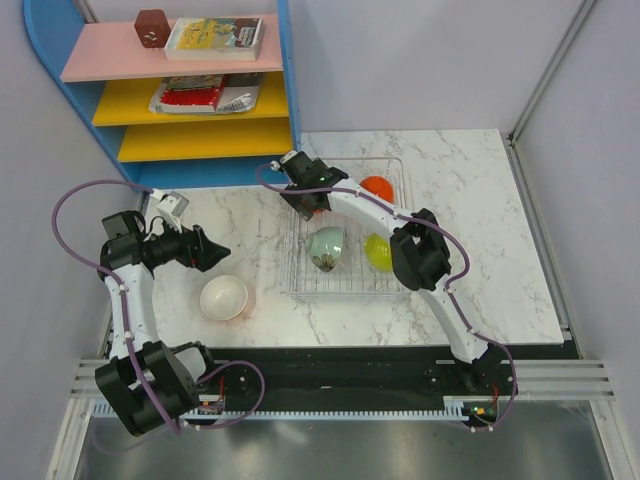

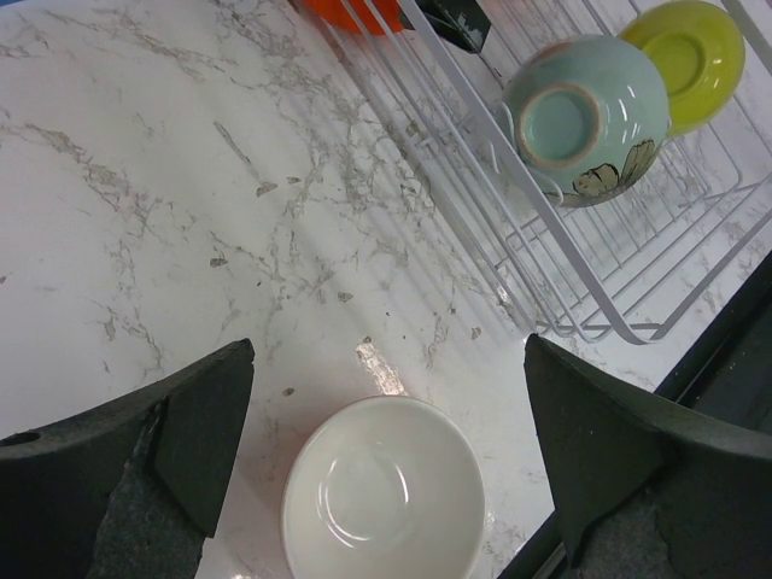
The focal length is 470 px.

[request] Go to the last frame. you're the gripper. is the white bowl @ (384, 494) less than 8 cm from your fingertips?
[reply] No
